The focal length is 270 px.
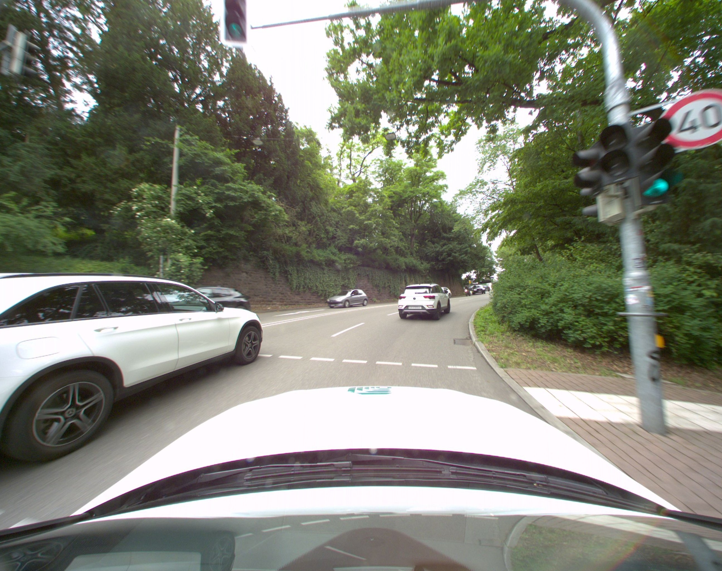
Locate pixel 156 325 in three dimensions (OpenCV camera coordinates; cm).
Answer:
(-260, 50, 334)

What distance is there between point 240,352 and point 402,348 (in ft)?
11.9

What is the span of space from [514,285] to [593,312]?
7.46 ft

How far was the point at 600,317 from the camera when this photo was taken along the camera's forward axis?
562 centimetres

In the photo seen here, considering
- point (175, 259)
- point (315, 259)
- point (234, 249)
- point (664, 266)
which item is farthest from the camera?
point (315, 259)

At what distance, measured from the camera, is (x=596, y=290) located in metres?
5.74

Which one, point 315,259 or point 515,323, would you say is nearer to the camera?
point 515,323

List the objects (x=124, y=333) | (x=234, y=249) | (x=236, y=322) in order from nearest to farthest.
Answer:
(x=124, y=333) < (x=236, y=322) < (x=234, y=249)

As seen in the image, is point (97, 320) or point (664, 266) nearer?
point (97, 320)

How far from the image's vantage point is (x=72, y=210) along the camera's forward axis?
1636 centimetres

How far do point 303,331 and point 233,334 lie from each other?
13.4 feet

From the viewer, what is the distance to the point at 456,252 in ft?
120

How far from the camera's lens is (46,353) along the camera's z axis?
230 cm

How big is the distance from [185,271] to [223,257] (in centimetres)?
288

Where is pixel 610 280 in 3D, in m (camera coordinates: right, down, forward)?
(5.20, -0.06, 5.74)

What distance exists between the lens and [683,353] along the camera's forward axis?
531 cm

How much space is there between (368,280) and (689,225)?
23771 mm

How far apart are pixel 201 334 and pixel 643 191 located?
5.79 metres

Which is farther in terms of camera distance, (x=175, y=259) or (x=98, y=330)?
(x=175, y=259)

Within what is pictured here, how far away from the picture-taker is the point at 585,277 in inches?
261

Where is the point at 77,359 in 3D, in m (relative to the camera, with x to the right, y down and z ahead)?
(-2.67, 0.69, 2.50)

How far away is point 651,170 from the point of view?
290 cm

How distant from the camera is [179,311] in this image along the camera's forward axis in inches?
148
